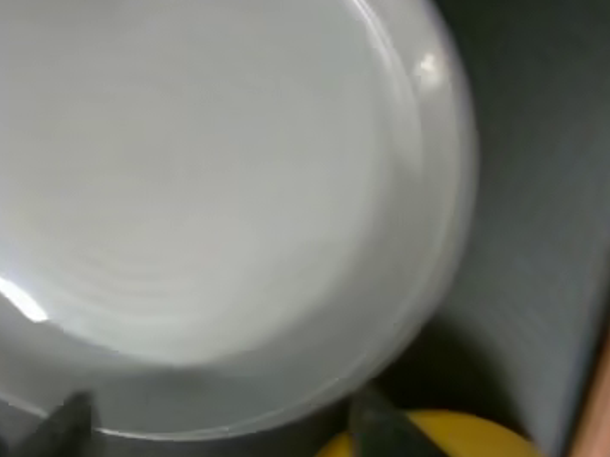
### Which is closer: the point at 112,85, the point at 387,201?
The point at 112,85.

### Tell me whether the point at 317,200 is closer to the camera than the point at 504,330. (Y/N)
Y

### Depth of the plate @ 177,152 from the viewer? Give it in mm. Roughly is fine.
Close to 167 millimeters.

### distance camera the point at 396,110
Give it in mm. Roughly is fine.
It's about 169 millimeters away.

